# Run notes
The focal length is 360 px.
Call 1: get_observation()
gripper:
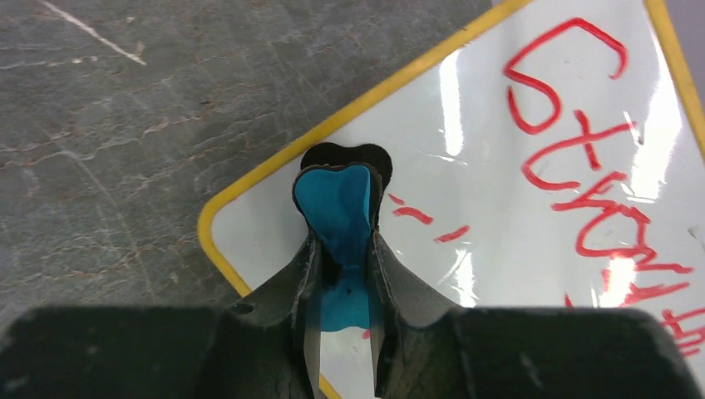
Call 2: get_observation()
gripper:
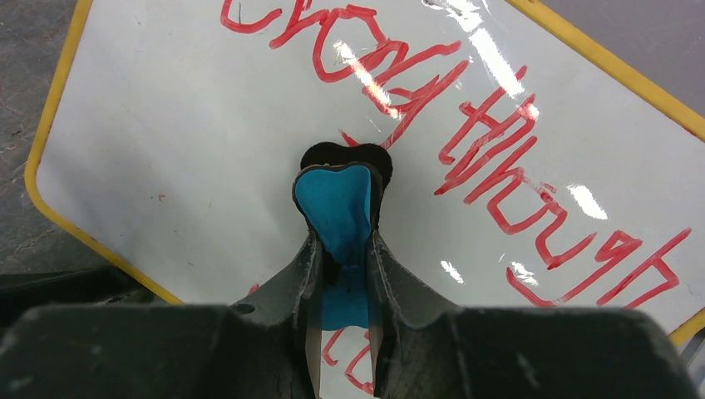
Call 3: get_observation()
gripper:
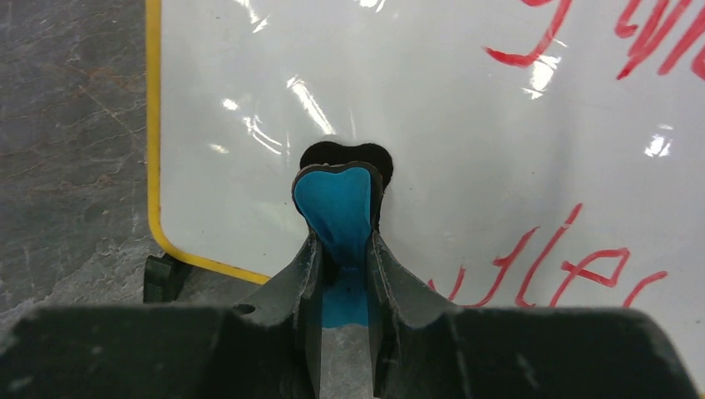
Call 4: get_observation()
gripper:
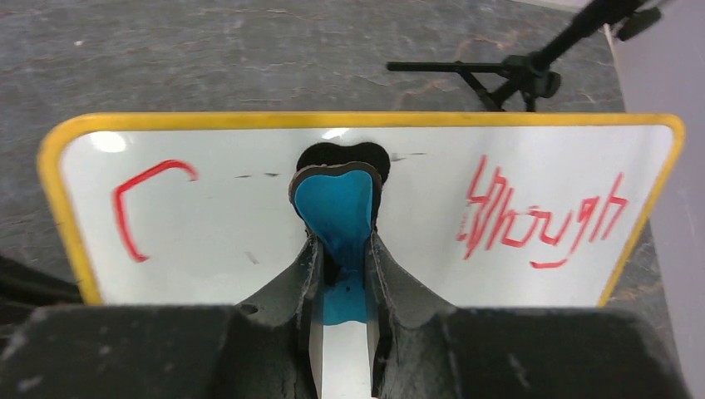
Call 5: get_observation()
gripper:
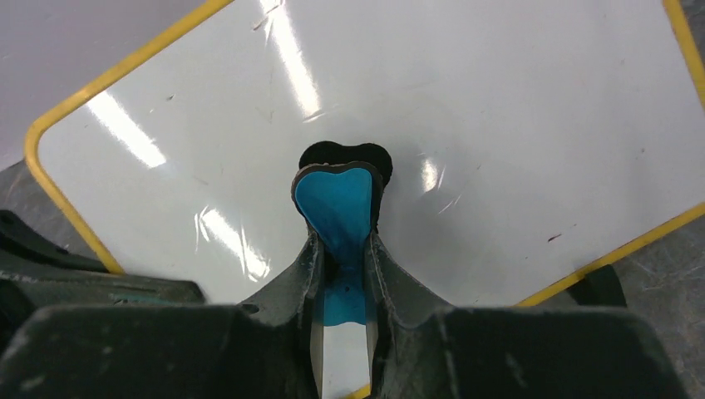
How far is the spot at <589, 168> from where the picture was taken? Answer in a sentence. In this image, the depth of the spot at <589, 168> is roughly 17.4 cm.
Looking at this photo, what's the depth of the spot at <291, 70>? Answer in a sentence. The spot at <291, 70> sits 16.1 cm from the camera.
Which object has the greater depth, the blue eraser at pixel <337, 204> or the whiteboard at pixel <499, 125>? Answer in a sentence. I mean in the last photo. Comparing how far the blue eraser at pixel <337, 204> and the whiteboard at pixel <499, 125> are from the camera, the farther is the whiteboard.
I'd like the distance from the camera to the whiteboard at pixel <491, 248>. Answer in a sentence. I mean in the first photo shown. The camera is separated from the whiteboard at pixel <491, 248> by 17.2 cm.
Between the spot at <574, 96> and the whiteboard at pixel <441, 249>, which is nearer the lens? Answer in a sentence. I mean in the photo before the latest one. Between the whiteboard at pixel <441, 249> and the spot at <574, 96>, the lens is nearest to the whiteboard at pixel <441, 249>.
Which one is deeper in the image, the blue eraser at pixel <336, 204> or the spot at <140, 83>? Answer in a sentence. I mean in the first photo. For the spot at <140, 83> versus the blue eraser at pixel <336, 204>, the deeper object is the spot at <140, 83>.
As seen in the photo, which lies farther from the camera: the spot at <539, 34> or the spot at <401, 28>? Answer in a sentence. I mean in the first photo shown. Given the spot at <539, 34> and the spot at <401, 28>, the farther one from the lens is the spot at <401, 28>.
